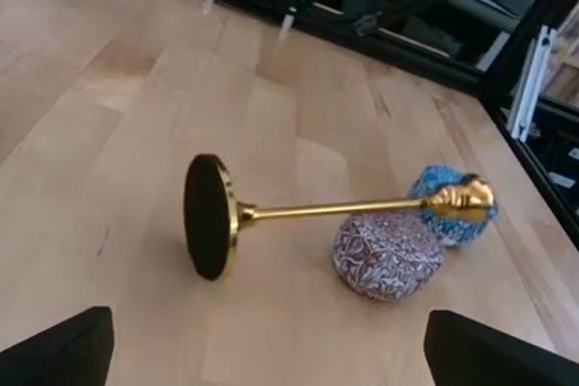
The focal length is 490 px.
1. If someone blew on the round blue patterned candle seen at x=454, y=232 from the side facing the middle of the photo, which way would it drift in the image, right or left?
Right.
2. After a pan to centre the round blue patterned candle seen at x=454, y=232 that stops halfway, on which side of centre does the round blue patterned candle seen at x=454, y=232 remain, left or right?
Right.
